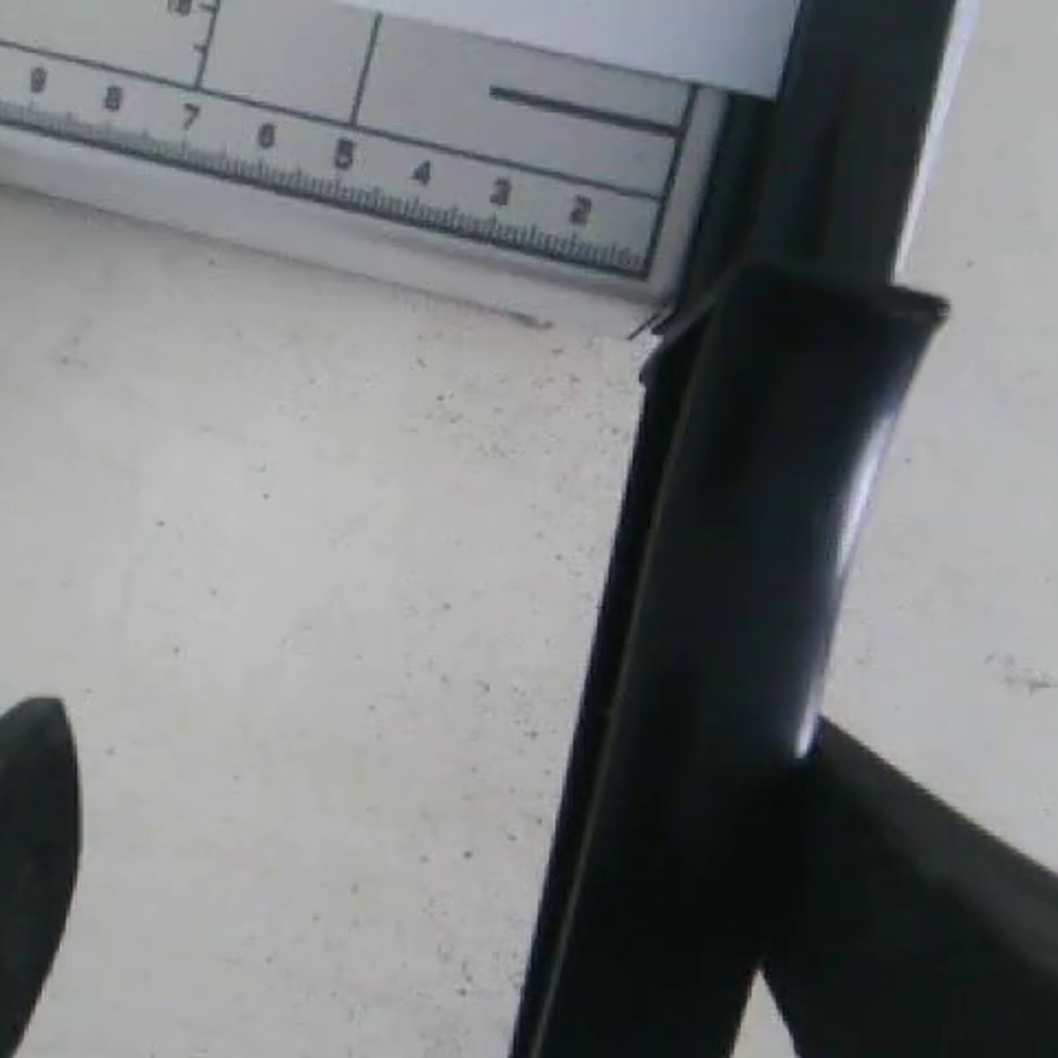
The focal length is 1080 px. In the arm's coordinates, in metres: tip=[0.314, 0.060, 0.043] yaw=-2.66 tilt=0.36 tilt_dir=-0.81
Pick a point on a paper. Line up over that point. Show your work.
Paper: pixel (730, 45)
Going straight down, the gripper lands at: (439, 678)
Error right in the image: about 0.036 m
Error up in the image: about 0.085 m
Image right, in the arm's axes = (cos(yaw), sin(yaw)) = (cos(-2.66), sin(-2.66)) = (-0.886, -0.463)
Image up, in the arm's axes = (-sin(yaw), cos(yaw)) = (0.463, -0.886)
Move = error right * image right + error up * image up = 0.036 * (-0.886, -0.463) + 0.085 * (0.463, -0.886) = (0.007, -0.092) m
Goal = tip + move = (0.314, 0.060) + (0.007, -0.092) = (0.321, -0.032) m
Distance to move = sqrt(0.007^2 + (-0.092)^2) = 0.092 m
Already lined up (within 0.02 m)? 0.092 >= 0.02, so no
